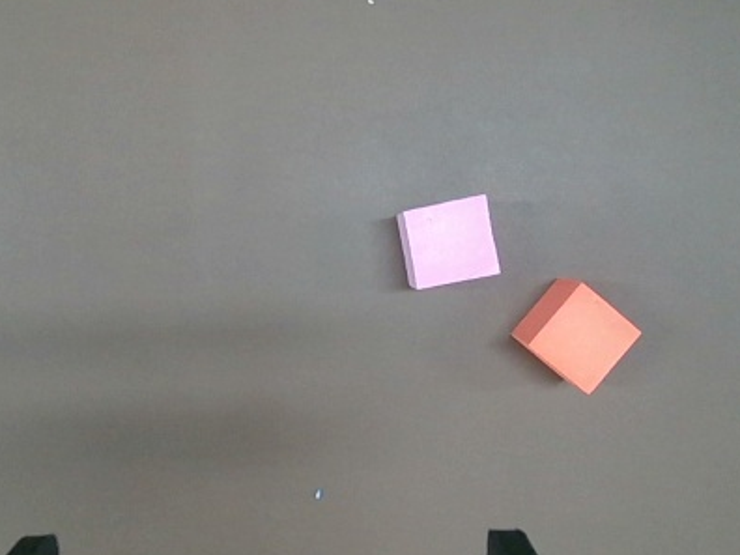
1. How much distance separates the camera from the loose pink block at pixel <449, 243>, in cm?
Somewhere near 54.3 centimetres.
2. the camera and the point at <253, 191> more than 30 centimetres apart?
Yes
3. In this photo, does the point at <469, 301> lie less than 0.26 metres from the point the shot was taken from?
No
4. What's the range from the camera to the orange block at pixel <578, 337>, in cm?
Looks like 54.7 centimetres.
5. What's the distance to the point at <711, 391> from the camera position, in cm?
Maybe 61.3 centimetres.
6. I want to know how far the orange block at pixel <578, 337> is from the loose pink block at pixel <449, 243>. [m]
They're about 0.118 metres apart.
